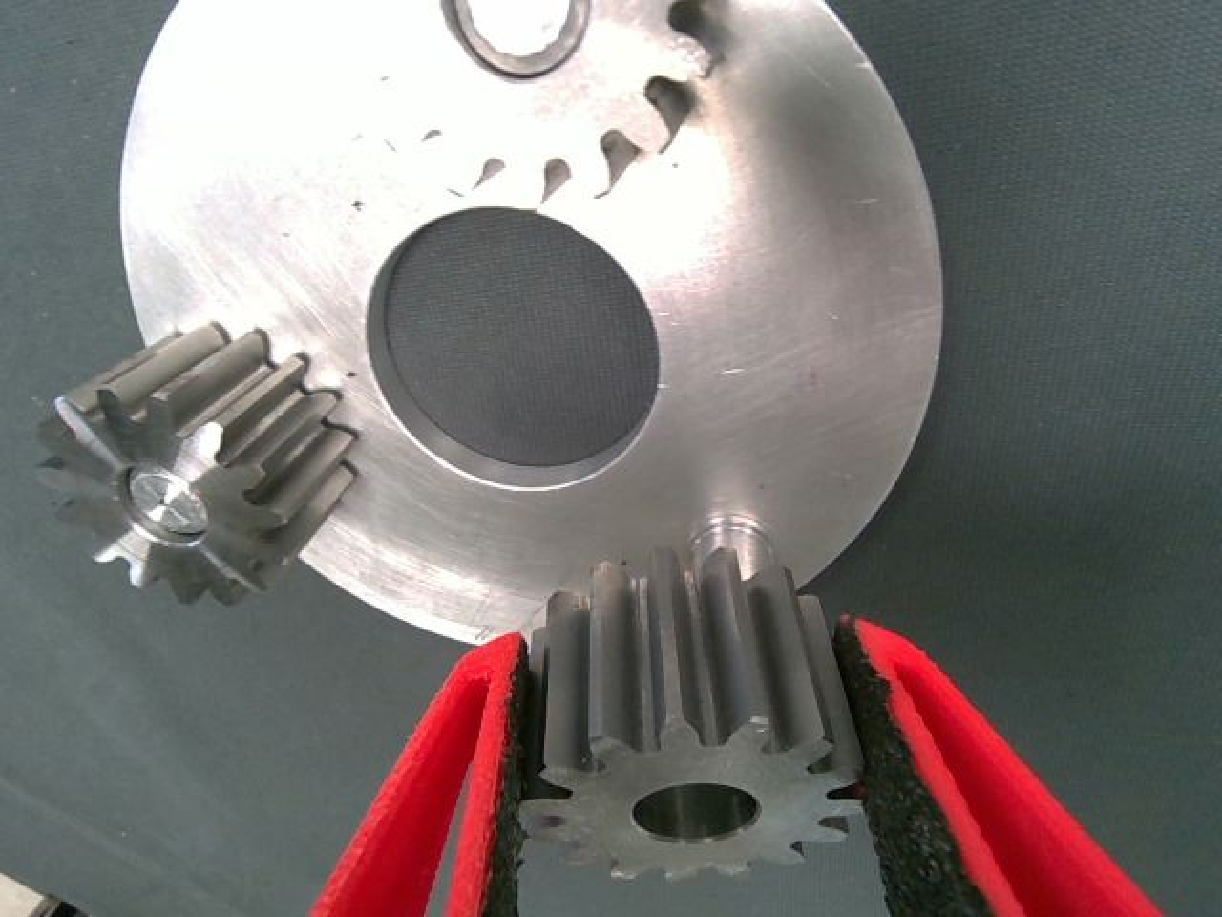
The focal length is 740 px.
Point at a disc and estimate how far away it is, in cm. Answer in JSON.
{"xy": [722, 144], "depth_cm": 9.9}
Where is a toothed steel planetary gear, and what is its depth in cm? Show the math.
Location: (197, 459)
Edges: (139, 354), (270, 580)
Size in the image = √((270 − 139)² + (580 − 354)²) = 261 px
Real size ≈ 3.9 cm
Distance from the camera = focal length × real size ÷ size in the image = 740 × 3.9 ÷ 261 = 11.1 cm
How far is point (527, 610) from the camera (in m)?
0.147
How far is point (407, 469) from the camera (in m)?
0.132
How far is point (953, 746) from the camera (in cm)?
7.4
